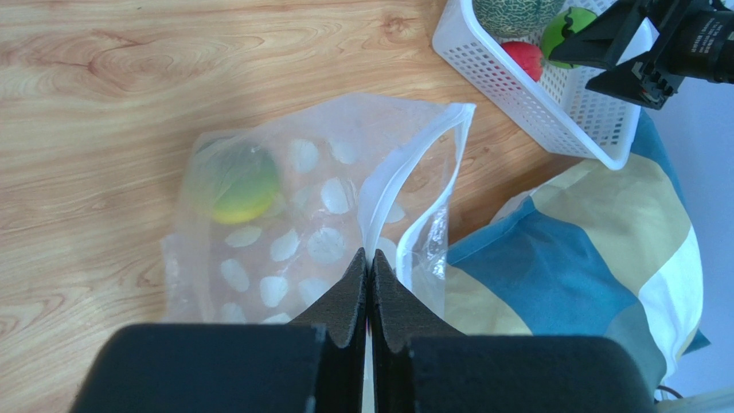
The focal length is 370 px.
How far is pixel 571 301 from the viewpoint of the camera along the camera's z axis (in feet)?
1.226

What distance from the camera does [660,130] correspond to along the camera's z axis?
0.631 m

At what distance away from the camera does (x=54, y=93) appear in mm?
287

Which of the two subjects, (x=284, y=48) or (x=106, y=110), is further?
(x=284, y=48)

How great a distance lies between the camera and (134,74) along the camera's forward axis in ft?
1.031

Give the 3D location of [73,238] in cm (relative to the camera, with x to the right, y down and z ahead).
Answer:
(-23.6, 2.3, 29.0)

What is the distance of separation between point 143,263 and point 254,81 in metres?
0.196

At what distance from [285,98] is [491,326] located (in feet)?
0.982

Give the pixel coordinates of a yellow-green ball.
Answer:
(237, 184)

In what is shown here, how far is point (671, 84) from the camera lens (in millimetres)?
374

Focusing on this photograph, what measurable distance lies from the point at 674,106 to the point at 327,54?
0.578 metres

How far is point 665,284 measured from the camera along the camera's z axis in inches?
17.97

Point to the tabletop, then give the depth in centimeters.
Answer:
(104, 103), 30.3 centimeters

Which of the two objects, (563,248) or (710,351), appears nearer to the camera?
(563,248)

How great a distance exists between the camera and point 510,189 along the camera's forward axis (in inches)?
21.76

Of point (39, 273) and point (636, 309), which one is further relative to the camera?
point (636, 309)

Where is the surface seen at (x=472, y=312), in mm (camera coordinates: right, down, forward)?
(94, 96, 347)

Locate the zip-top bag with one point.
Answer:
[284, 215]

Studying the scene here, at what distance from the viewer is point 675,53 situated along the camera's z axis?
1.129 ft

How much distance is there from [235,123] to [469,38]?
267 millimetres
